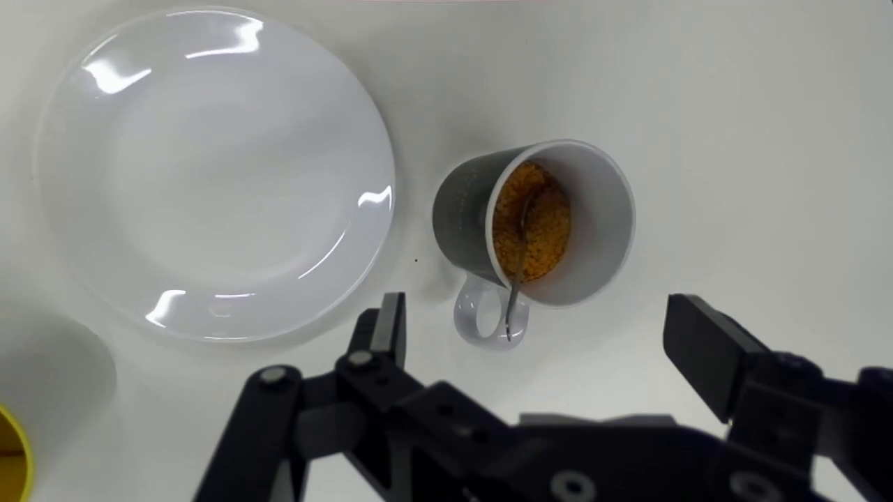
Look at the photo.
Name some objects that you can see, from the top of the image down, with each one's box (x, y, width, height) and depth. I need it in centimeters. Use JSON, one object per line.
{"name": "white plate", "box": [34, 8, 361, 333], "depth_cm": 28.4}
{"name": "gray mug", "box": [433, 139, 203, 212], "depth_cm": 27.9}

